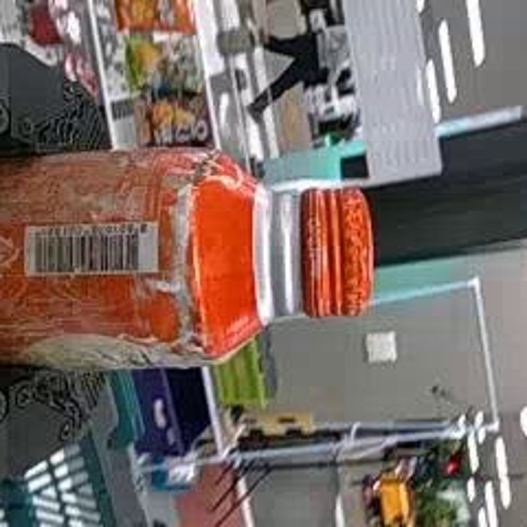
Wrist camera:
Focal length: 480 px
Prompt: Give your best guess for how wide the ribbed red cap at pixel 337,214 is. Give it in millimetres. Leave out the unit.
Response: 20

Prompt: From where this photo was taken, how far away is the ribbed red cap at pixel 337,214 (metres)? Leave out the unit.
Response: 0.133

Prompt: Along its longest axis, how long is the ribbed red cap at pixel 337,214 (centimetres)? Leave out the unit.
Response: 3.6

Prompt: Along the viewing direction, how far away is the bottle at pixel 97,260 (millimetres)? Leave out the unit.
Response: 121

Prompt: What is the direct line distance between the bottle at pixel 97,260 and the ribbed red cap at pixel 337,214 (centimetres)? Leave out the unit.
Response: 6.5

